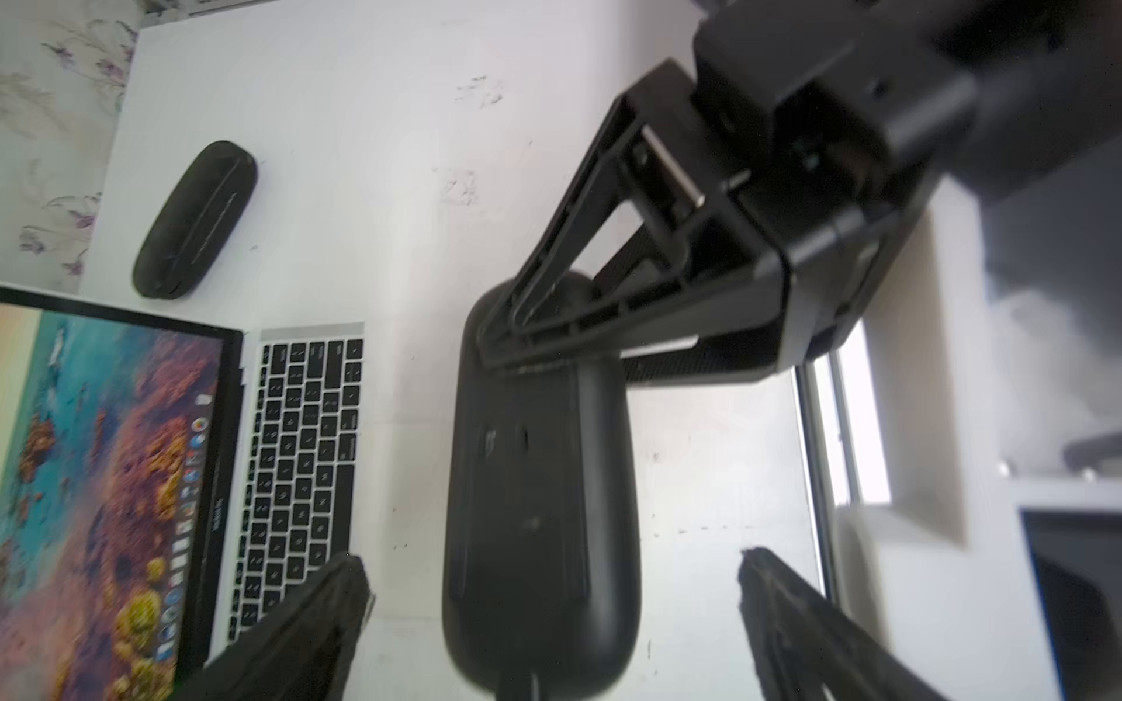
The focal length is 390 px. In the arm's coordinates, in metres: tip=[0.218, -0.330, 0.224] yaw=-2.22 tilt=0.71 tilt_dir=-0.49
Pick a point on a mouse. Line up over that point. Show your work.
Mouse: pixel (539, 485)
Where the gripper would land: (555, 566)
Offset right in the image ≈ -0.005 m
Offset up in the image ≈ 0.017 m
Image right, in the arm's axes = (cos(yaw), sin(yaw)) = (cos(-2.22), sin(-2.22)) = (-0.605, -0.797)
Image up, in the arm's axes = (-sin(yaw), cos(yaw)) = (0.797, -0.605)
Move = offset right × image right + offset up × image up = -0.005 × (-0.605, -0.797) + 0.017 × (0.797, -0.605) = (0.017, -0.006) m
Goal = tip + move = (0.218, -0.330) + (0.017, -0.006) = (0.235, -0.336) m
Distance to move = √(0.017² + (-0.006)²) = 0.018 m
Lined up before moving (within 0.02 m)? 0.018 < 0.02, so yes
